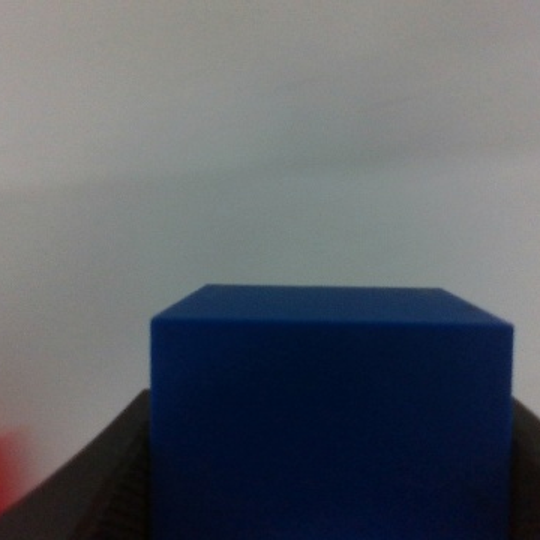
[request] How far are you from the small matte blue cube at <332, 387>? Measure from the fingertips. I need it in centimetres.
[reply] Distance is 1.5 centimetres.
